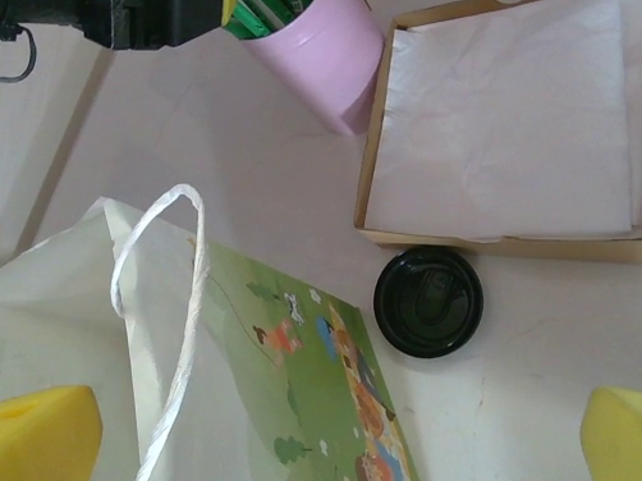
<question>Is there a round black lid in this image?</question>
<answer>Yes.</answer>
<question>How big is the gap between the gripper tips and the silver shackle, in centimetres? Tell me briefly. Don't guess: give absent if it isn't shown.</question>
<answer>absent</answer>
